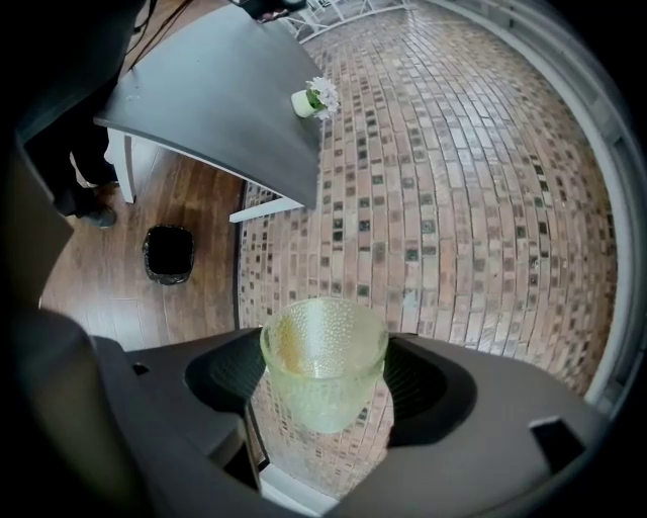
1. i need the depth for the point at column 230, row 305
Roughly 1042 mm
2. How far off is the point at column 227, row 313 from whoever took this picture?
Roughly 1016 mm
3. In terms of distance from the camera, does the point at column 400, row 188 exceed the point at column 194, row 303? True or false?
False
